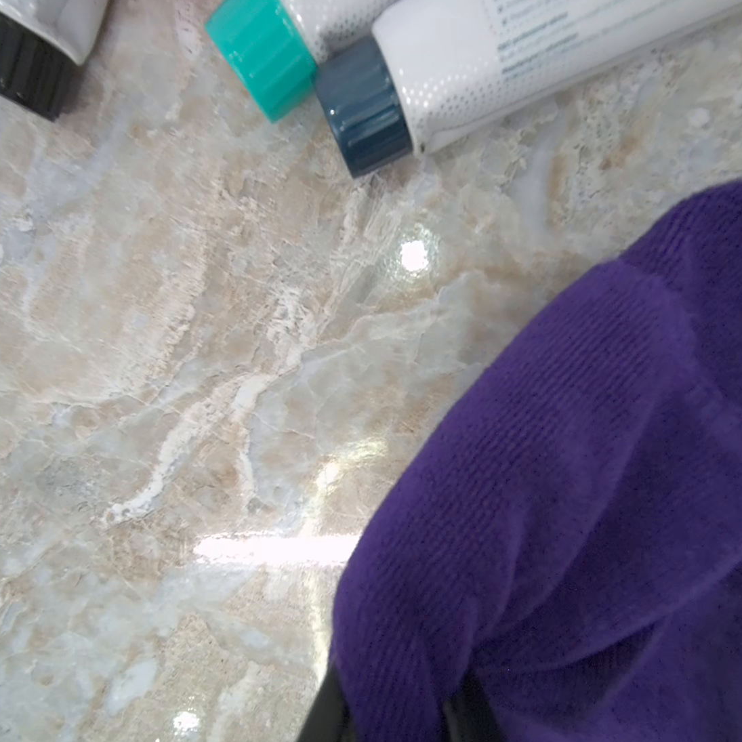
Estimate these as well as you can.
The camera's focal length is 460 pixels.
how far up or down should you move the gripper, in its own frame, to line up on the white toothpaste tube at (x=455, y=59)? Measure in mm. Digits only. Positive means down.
-109
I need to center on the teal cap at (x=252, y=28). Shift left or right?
left
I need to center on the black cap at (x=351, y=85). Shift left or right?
left
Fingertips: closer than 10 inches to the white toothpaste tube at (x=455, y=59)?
yes
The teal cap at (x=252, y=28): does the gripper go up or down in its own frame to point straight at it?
up
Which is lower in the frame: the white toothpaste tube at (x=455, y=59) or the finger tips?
the finger tips
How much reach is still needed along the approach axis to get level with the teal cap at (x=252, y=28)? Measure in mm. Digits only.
83
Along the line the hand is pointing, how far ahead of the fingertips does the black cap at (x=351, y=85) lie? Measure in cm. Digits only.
7.5
